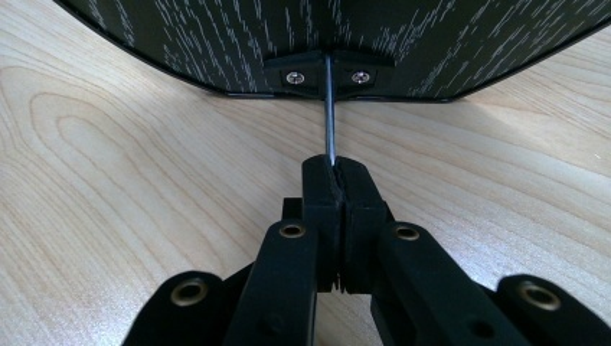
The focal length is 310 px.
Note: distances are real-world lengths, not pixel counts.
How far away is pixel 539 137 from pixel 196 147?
0.14m

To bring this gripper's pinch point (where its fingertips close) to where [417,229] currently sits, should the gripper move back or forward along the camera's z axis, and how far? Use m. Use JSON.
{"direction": "back", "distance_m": 0.041}

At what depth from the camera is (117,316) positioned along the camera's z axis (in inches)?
3.74

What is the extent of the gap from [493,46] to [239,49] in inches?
2.78

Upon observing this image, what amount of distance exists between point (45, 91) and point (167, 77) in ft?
0.18

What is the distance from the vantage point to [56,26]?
167mm

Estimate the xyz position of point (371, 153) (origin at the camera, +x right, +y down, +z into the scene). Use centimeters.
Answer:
(2.6, -0.8, 12.4)

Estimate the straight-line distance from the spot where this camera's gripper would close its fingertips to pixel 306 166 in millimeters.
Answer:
23

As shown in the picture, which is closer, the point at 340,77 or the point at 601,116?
the point at 340,77

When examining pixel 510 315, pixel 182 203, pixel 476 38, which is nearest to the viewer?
pixel 510 315

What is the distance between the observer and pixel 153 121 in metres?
0.13

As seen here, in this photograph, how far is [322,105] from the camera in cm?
13.7

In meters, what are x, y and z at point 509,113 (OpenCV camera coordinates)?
(0.088, -0.026, 0.134)

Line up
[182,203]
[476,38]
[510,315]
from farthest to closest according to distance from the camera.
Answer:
[182,203], [476,38], [510,315]

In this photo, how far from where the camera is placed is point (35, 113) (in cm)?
13.6

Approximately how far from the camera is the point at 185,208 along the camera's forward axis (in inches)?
4.45

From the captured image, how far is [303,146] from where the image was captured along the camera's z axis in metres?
0.13

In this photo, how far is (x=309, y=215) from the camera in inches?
2.96

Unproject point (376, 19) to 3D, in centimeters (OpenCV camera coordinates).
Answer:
(2.1, -4.4, 9.0)

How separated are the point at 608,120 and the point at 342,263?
138 mm

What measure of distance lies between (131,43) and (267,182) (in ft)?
0.20

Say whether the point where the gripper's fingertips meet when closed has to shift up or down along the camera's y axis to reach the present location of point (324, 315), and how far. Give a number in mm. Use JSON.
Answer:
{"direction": "down", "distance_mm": 36}

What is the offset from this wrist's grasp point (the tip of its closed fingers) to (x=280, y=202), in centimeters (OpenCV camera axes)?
(-1.8, 0.4, 0.2)

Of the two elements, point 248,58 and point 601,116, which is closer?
point 248,58

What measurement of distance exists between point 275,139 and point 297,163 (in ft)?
0.05

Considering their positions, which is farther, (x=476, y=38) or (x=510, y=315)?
(x=476, y=38)

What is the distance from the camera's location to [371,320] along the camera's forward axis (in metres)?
0.09
